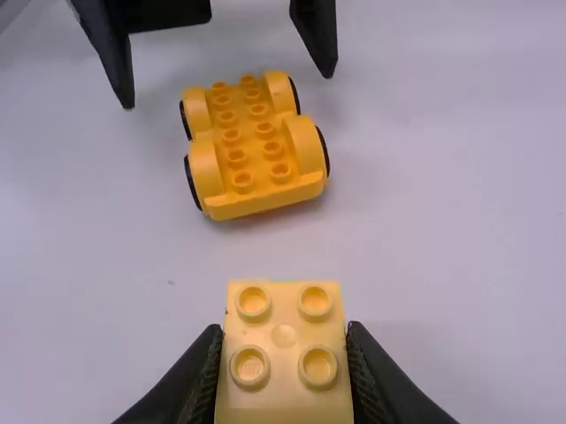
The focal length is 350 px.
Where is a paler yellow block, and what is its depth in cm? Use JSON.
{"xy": [284, 366], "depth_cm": 8.4}
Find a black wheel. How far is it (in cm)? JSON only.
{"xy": [187, 167], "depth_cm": 14.8}
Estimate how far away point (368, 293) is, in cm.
13.1
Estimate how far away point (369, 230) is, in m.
0.150
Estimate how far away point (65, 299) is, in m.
0.143
